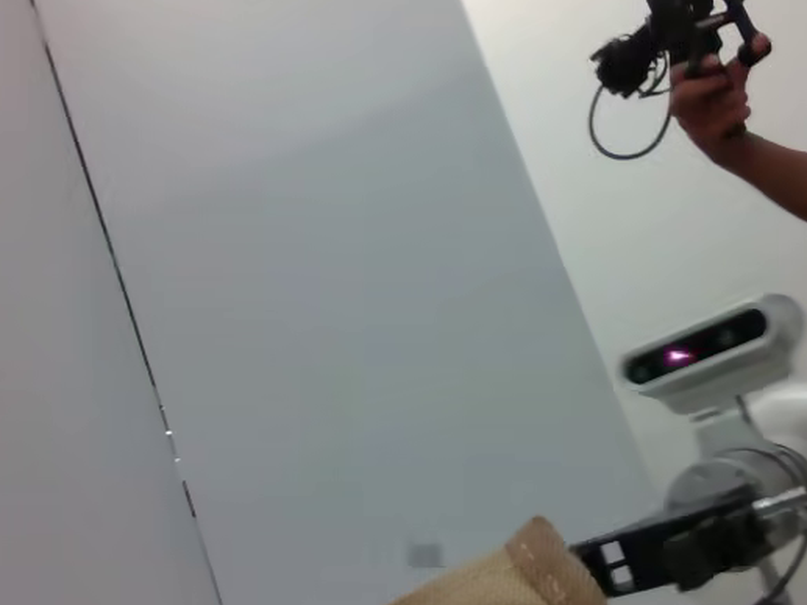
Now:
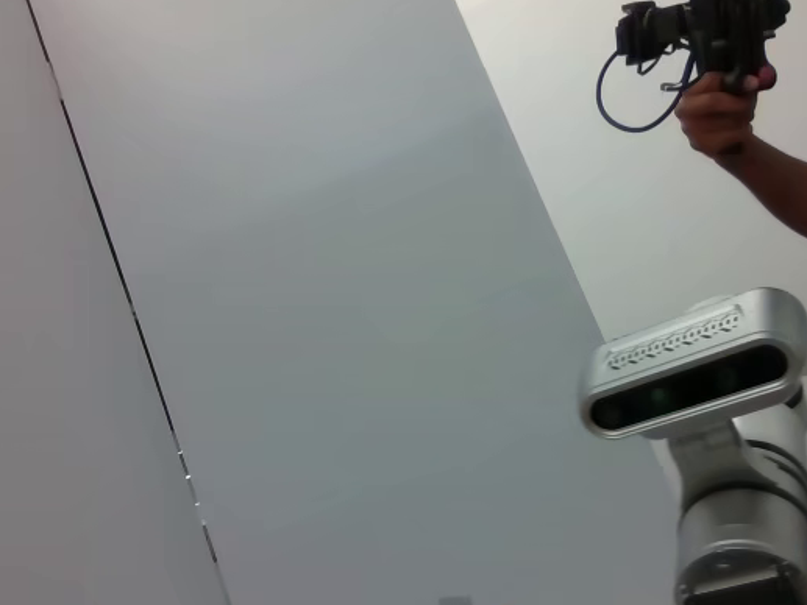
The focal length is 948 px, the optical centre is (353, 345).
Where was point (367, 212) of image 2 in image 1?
[351, 172]
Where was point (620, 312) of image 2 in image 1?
[603, 280]
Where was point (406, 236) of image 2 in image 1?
[389, 196]
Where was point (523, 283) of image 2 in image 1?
[503, 246]
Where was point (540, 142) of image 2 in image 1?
[530, 107]
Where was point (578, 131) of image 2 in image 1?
[568, 97]
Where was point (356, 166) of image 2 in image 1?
[341, 124]
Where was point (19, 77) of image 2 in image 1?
[4, 25]
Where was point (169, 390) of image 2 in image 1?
[150, 345]
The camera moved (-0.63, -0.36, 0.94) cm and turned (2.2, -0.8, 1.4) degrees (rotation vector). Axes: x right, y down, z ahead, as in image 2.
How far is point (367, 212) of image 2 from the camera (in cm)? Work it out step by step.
Same point in image 1: (351, 172)
Lens distortion: small
With the camera's turn undone = (351, 172) rotated by (-2.2, 0.8, -1.4) degrees = (360, 209)
Shift in x = 360 - 367 = -7 px, too small to triangulate
Depth by eye ≈ 89.3 cm
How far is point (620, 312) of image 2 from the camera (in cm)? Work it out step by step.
Same point in image 1: (603, 280)
Lens distortion: small
With the camera's turn undone = (603, 280) rotated by (-2.2, 0.8, -1.4) degrees = (615, 310)
Shift in x = 615 - 620 = -5 px, too small to triangulate
Depth by eye ≈ 200.8 cm
